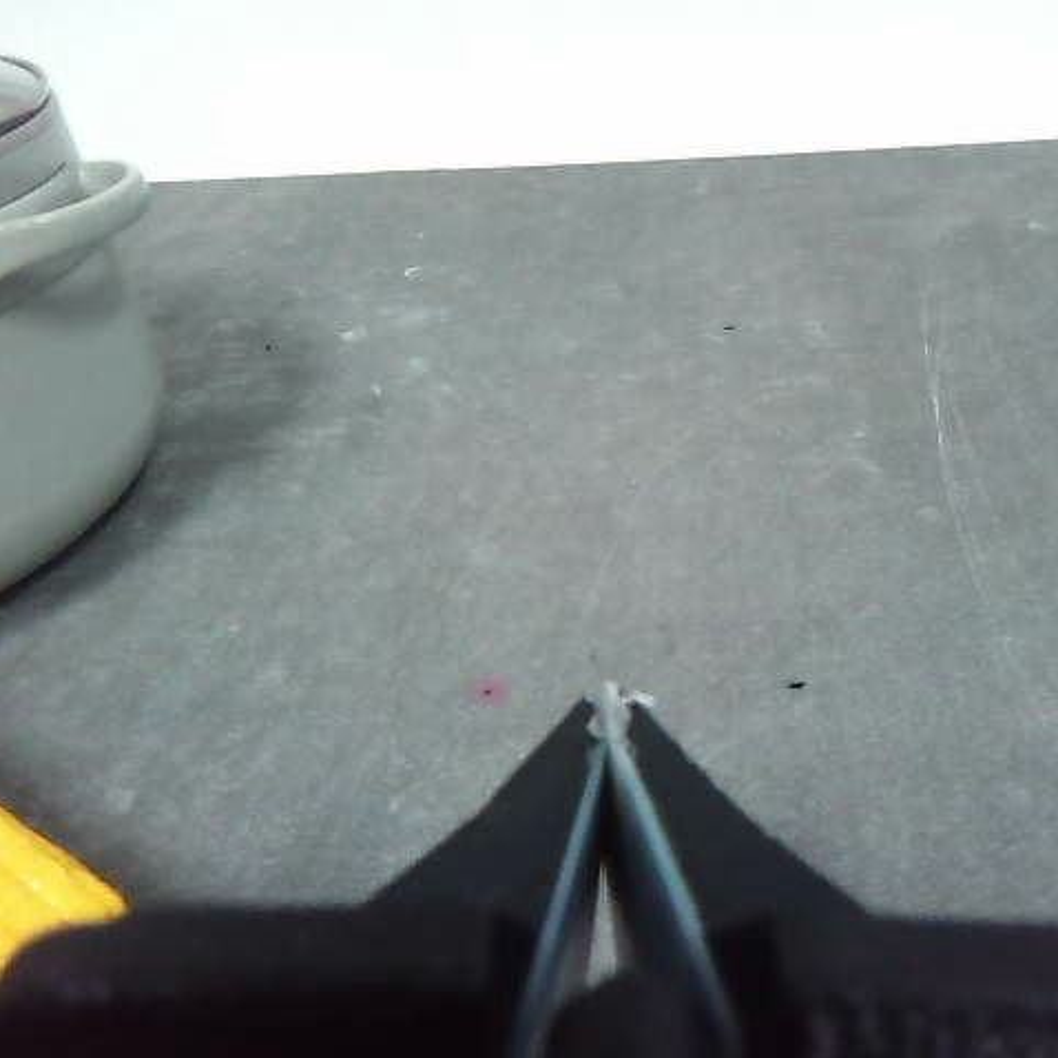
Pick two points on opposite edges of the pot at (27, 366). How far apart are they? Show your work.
True size: about 17.9 cm
Edge pixels: (26, 63), (26, 572)
Size in pixels = 572 - 63 = 509 px
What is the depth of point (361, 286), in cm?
54.4
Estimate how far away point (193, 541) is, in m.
0.357
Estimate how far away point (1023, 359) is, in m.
0.441
